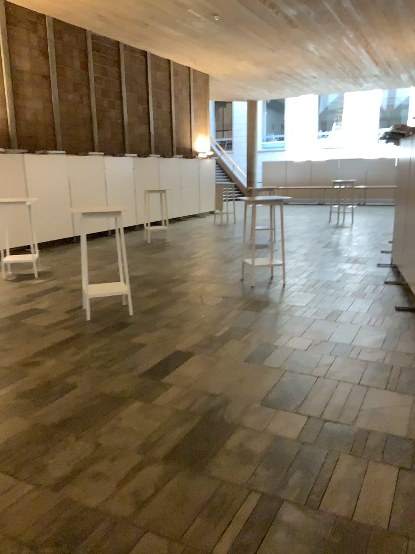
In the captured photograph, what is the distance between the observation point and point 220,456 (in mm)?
2566

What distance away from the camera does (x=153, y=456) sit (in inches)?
101

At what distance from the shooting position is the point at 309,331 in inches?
179

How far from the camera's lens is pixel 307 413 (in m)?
3.01

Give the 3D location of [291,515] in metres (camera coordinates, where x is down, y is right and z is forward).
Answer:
(1.12, 0.39, 2.12)

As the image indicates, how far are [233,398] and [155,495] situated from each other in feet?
3.54

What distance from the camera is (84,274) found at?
4984mm

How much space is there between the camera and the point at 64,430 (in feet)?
9.27

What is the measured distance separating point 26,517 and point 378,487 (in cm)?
171

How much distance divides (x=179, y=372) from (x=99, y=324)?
4.70 ft

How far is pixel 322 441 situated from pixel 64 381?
1.93m

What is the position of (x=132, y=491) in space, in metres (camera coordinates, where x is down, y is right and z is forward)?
(1.09, -0.37, 2.30)

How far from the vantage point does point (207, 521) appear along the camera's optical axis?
2094mm

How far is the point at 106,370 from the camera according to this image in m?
3.68

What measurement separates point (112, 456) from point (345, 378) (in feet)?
6.09

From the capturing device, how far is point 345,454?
8.44 feet

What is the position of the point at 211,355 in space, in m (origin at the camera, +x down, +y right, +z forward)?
(0.72, 0.05, 3.97)
